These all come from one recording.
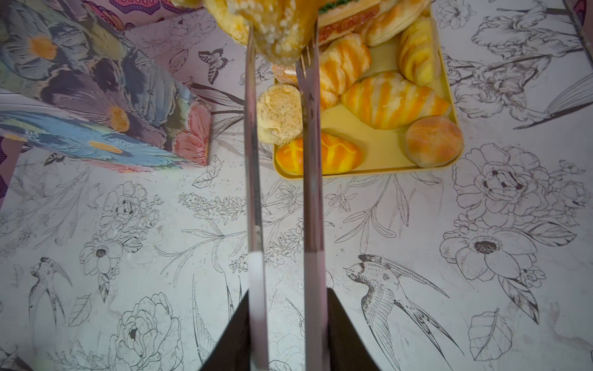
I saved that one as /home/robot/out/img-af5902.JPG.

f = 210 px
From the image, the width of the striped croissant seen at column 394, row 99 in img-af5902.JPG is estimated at eight centimetres.
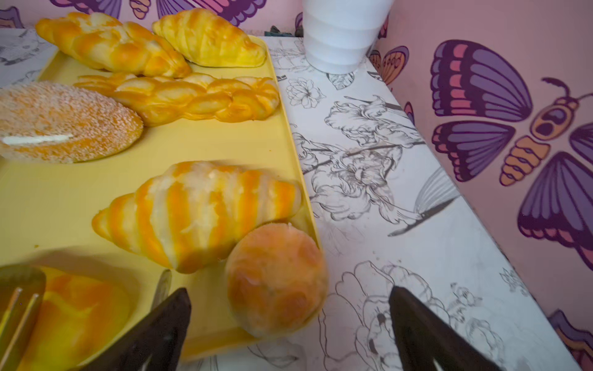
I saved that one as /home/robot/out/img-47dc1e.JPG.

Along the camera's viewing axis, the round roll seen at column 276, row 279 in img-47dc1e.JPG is thirteen centimetres out.
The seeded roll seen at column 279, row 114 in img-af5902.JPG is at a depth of thirty-one centimetres.
